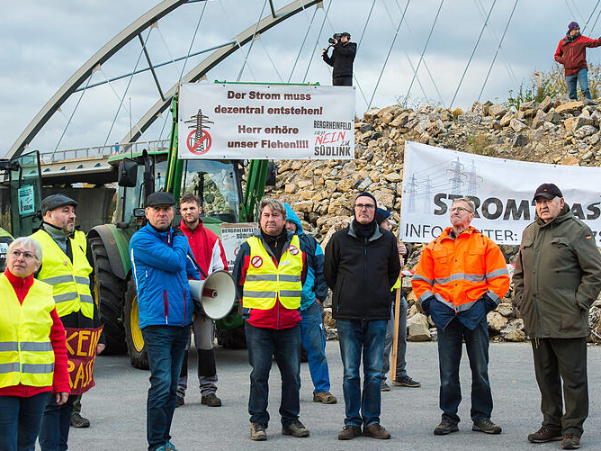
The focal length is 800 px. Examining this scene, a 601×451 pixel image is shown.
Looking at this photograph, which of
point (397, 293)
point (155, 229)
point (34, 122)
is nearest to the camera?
point (155, 229)

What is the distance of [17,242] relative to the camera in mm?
4636

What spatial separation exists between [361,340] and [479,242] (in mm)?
1343

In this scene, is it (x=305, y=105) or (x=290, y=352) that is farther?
(x=305, y=105)

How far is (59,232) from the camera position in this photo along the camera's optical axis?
577cm

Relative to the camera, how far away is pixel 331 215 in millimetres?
18456

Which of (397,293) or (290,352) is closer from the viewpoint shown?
(290,352)

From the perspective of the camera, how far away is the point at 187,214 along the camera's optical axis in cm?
810

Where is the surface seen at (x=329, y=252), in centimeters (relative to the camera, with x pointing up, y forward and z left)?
(-23, 698, -25)

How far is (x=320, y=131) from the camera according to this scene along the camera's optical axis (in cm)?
1039

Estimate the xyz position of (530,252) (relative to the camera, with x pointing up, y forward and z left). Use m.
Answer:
(-0.22, 6.73, -1.91)

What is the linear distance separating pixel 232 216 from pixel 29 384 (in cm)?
676

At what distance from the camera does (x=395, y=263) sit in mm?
6982

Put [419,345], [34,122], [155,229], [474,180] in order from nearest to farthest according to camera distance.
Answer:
[155,229] → [474,180] → [419,345] → [34,122]

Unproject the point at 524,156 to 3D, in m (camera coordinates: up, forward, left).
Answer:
(1.75, 20.42, -5.64)

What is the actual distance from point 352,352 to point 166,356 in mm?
1678

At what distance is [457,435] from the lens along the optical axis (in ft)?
22.4

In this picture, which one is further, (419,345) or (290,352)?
(419,345)

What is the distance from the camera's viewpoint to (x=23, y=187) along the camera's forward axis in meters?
12.3

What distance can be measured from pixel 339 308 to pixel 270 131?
4027 millimetres

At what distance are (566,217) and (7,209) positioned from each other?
8.75 metres

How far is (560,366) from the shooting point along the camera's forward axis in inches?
258

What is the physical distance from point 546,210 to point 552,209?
0.05m
